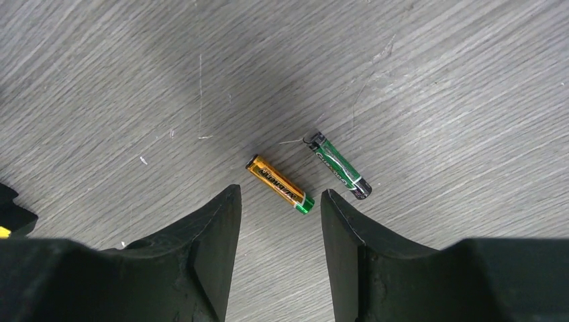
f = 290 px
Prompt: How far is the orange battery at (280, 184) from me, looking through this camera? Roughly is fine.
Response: 6 inches

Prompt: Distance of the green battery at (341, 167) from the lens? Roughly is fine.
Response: 6 inches

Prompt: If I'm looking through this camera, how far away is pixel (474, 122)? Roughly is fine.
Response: 6 inches

